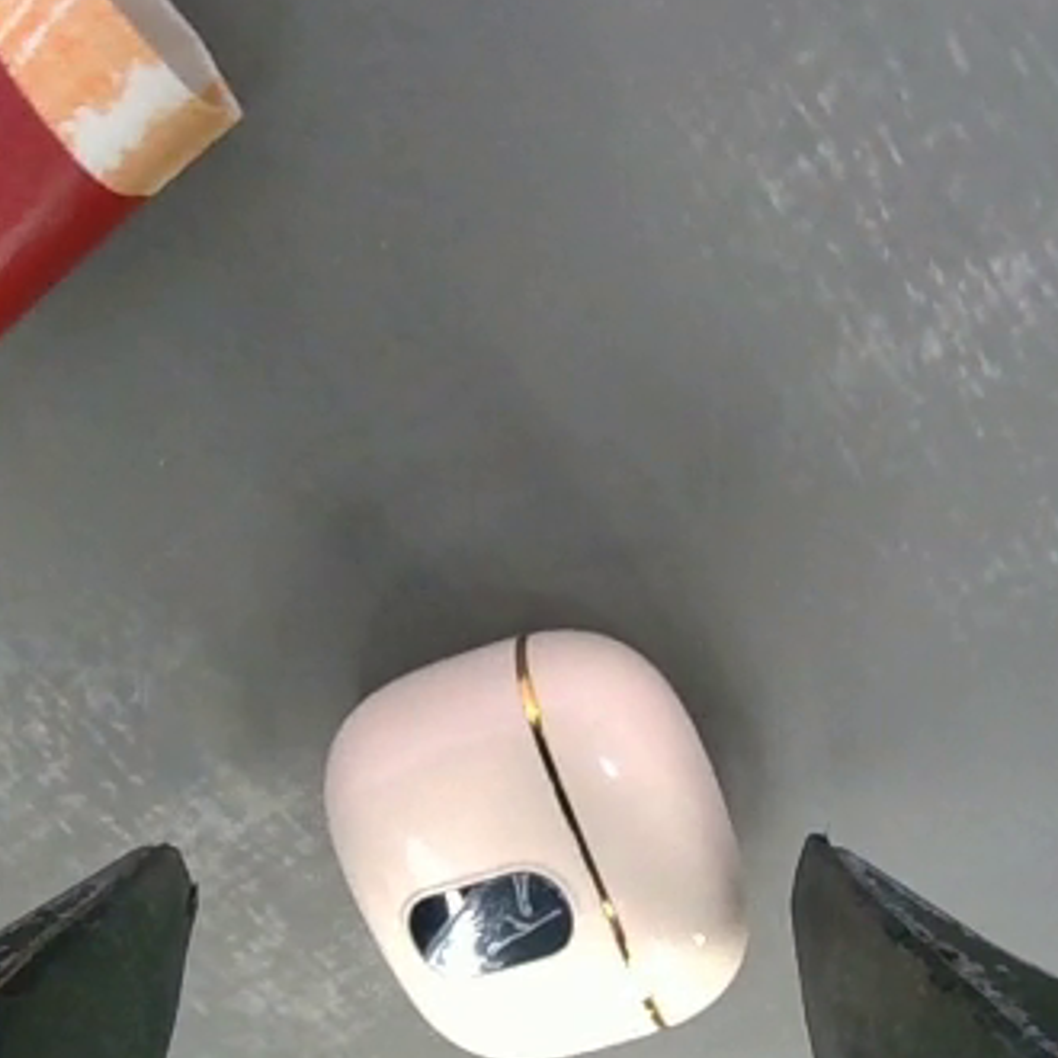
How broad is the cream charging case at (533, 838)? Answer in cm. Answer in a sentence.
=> In reality, the cream charging case at (533, 838) is 4.4 cm wide.
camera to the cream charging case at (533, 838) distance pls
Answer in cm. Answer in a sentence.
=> The range from the camera to the cream charging case at (533, 838) is 14.0 cm.
